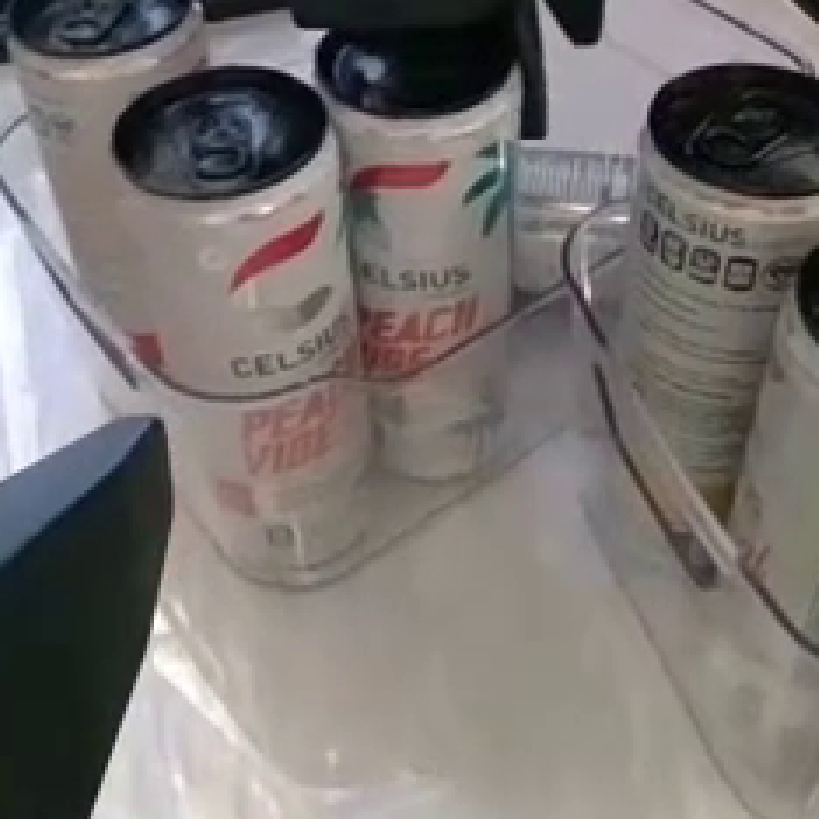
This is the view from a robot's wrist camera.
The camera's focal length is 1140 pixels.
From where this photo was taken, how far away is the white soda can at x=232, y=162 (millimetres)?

271

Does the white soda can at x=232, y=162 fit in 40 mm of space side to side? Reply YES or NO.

NO

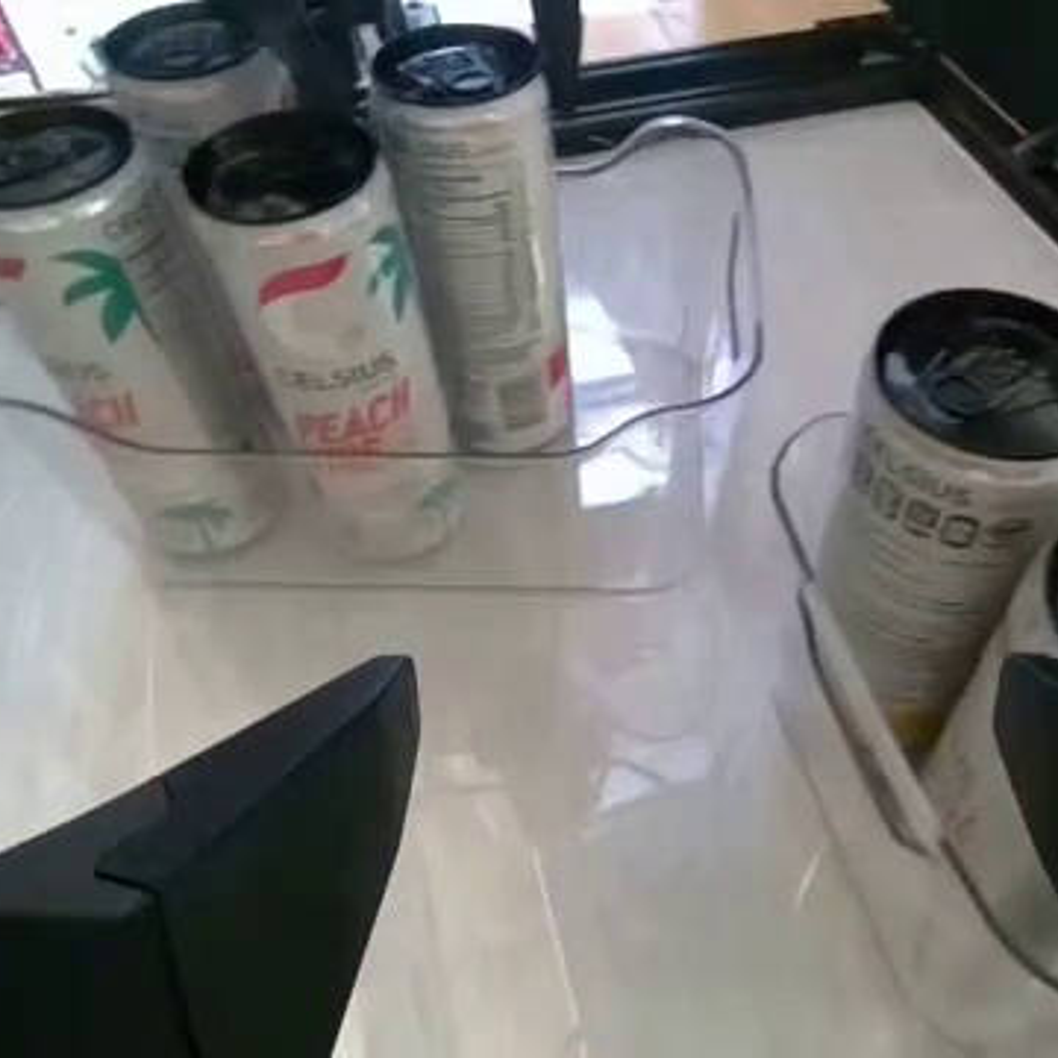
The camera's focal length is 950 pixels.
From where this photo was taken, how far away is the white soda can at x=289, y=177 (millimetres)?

272

